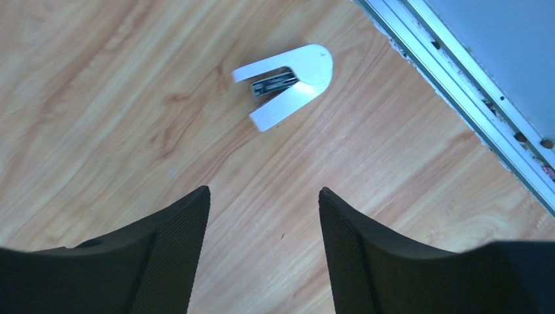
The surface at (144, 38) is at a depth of 0.204 m.
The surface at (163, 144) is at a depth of 0.221 m.
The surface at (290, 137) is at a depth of 0.221 m.
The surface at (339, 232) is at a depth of 0.104 m.
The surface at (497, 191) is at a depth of 0.234 m.
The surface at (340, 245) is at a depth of 0.101 m.
